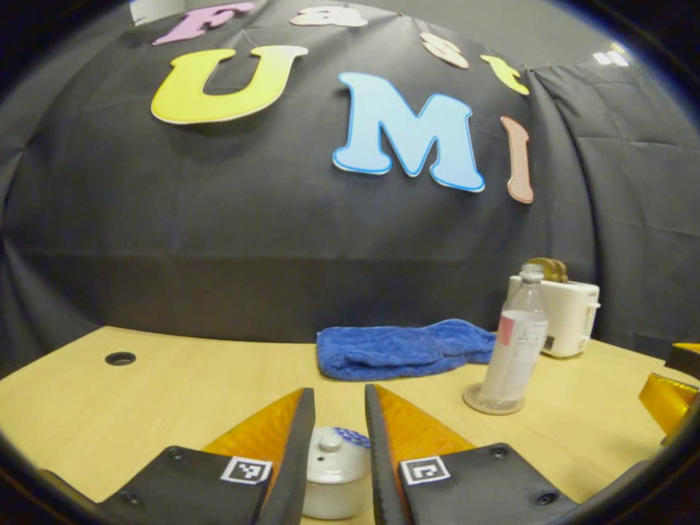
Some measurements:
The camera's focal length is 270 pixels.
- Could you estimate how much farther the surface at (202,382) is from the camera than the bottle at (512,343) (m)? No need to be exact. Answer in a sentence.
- In this image, the surface at (202,382) is behind the bottle at (512,343) by roughly 0.04 m.
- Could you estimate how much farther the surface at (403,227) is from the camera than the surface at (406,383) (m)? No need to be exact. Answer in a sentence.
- In this image, the surface at (403,227) is behind the surface at (406,383) by roughly 0.19 m.
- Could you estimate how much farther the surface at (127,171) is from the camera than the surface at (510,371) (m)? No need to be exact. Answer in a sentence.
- In this image, the surface at (127,171) is behind the surface at (510,371) by roughly 0.13 m.
